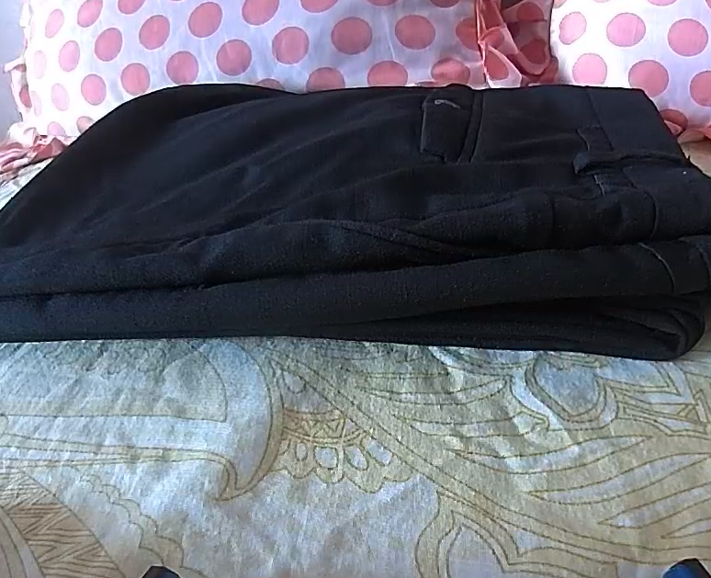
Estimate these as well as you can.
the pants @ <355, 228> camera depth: 16 cm
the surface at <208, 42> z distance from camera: 40 cm
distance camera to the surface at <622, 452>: 13 cm
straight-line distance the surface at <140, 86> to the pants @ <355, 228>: 35 cm
